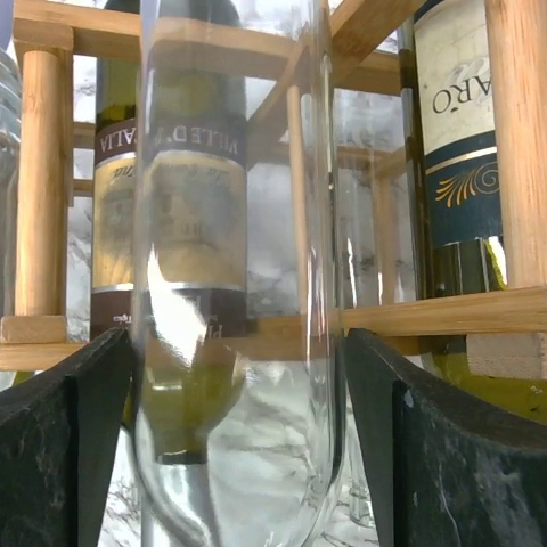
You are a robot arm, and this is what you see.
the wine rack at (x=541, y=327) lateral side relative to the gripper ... right
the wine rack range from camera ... 0.091 metres
